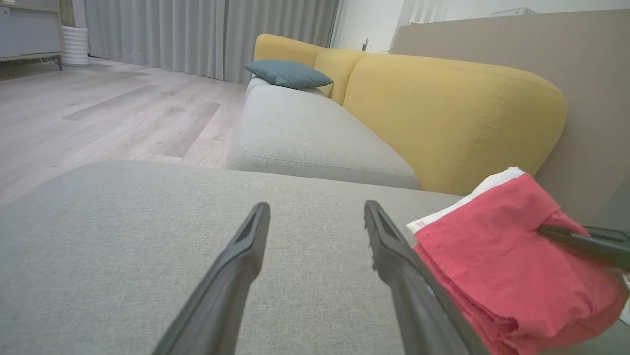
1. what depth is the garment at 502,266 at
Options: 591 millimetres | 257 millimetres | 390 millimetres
257 millimetres
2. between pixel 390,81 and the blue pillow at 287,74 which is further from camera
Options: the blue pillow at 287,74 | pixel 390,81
the blue pillow at 287,74
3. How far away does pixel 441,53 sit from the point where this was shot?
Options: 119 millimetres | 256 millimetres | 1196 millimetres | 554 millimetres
1196 millimetres
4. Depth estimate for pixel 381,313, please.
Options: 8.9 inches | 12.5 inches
8.9 inches
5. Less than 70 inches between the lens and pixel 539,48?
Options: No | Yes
Yes
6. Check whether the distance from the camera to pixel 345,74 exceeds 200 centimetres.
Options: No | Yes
No
